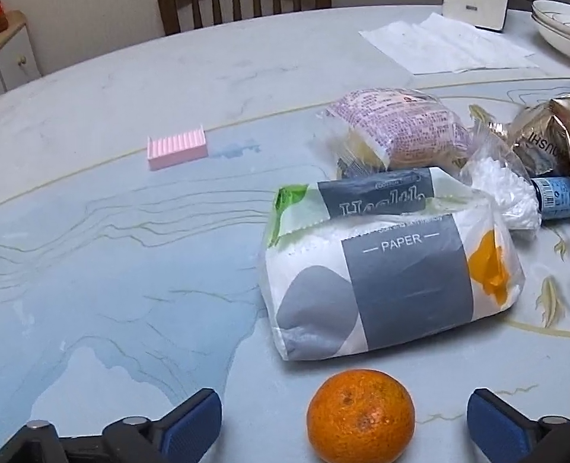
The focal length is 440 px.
**Question:** How far back is point (567, 47) relative to point (486, 424), as seen by the camera in cm? Just the number.
**Answer:** 29.8

**Question:** I'd like to know the distance between point (66, 182) and point (486, 424). (Unit: cm) Just the number.
**Answer:** 31.4

**Question:** Let me check the distance from point (333, 87) to point (315, 166). (Unit: cm) Just the number.
**Answer:** 12.5

**Question:** distance point (228, 176) and point (60, 355)
(Unit: cm) Just the number.
**Answer:** 15.0

**Question:** camera to point (228, 176) distance pls
(Unit: cm) Just the number.
**Answer:** 28.4

**Question:** When you look at this picture and think about how far things are from the camera, which would you say is nearer, point (66, 182) or point (333, 87)?
**Answer:** point (66, 182)

